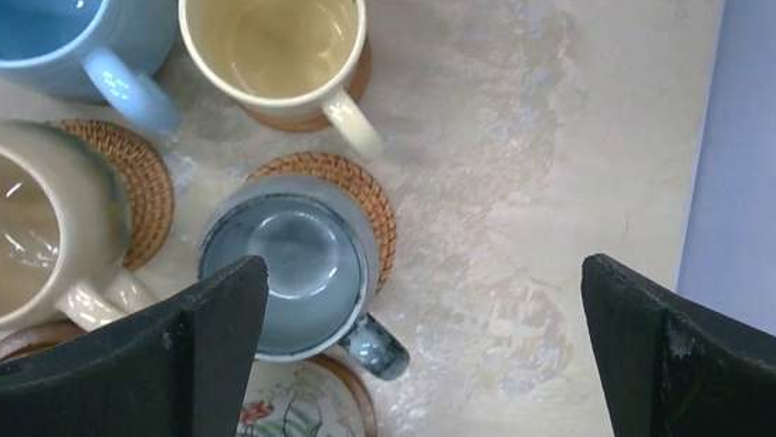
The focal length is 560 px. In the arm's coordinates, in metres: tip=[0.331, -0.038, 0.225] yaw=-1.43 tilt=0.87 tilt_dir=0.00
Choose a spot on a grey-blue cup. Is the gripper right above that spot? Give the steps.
Grey-blue cup: pixel (297, 220)
Spot straight below the gripper: (374, 220)
Offset right in the image ≈ -0.047 m
Offset up in the image ≈ 0.002 m
Image right, in the arm's axes = (cos(yaw), sin(yaw)) = (cos(-1.43), sin(-1.43)) = (0.140, -0.990)
Image up, in the arm's axes = (-sin(yaw), cos(yaw)) = (0.990, 0.140)
Move = offset right · image right + offset up · image up = -0.047 · (0.140, -0.990) + 0.002 · (0.990, 0.140) = (-0.005, 0.047) m
Target = tip + move = (0.331, -0.038) + (-0.005, 0.047) = (0.326, 0.009) m
Distance to move = √((-0.005)² + 0.047²) = 0.047 m
Lined up (within 0.02 m)? 0.047 ≥ 0.02, so no
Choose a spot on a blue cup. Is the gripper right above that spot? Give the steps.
Blue cup: pixel (70, 10)
Spot straight below the gripper: (374, 220)
Offset right in the image ≈ -0.172 m
Offset up in the image ≈ 0.121 m
Image right, in the arm's axes = (cos(yaw), sin(yaw)) = (cos(-1.43), sin(-1.43)) = (0.140, -0.990)
Image up, in the arm's axes = (-sin(yaw), cos(yaw)) = (0.990, 0.140)
Move = offset right · image right + offset up · image up = -0.172 · (0.140, -0.990) + 0.121 · (0.990, 0.140) = (0.096, 0.187) m
Target = tip + move = (0.331, -0.038) + (0.096, 0.187) = (0.427, 0.149) m
Distance to move = √(0.096² + 0.187²) = 0.210 m
Lined up (within 0.02 m)? 0.210 ≥ 0.02, so no
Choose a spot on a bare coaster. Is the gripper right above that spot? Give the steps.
Bare coaster: pixel (139, 166)
Spot straight below the gripper: (374, 220)
Offset right in the image ≈ -0.140 m
Offset up in the image ≈ 0.034 m
Image right, in the arm's axes = (cos(yaw), sin(yaw)) = (cos(-1.43), sin(-1.43)) = (0.140, -0.990)
Image up, in the arm's axes = (-sin(yaw), cos(yaw)) = (0.990, 0.140)
Move = offset right · image right + offset up · image up = -0.140 · (0.140, -0.990) + 0.034 · (0.990, 0.140) = (0.014, 0.143) m
Target = tip + move = (0.331, -0.038) + (0.014, 0.143) = (0.345, 0.105) m
Distance to move = √(0.014² + 0.143²) = 0.144 m
Lined up (within 0.02 m)? 0.144 ≥ 0.02, so no
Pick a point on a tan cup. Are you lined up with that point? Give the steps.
Tan cup: pixel (39, 244)
Spot straight below the gripper: (374, 220)
Offset right in the image ≈ -0.196 m
Offset up in the image ≈ -0.012 m
Image right, in the arm's axes = (cos(yaw), sin(yaw)) = (cos(-1.43), sin(-1.43)) = (0.140, -0.990)
Image up, in the arm's axes = (-sin(yaw), cos(yaw)) = (0.990, 0.140)
Move = offset right · image right + offset up · image up = -0.196 · (0.140, -0.990) + (-0.012) · (0.990, 0.140) = (-0.039, 0.192) m
Target = tip + move = (0.331, -0.038) + (-0.039, 0.192) = (0.292, 0.154) m
Distance to move = √((-0.039)² + 0.192²) = 0.196 m
Lined up (within 0.02 m)? 0.196 ≥ 0.02, so no
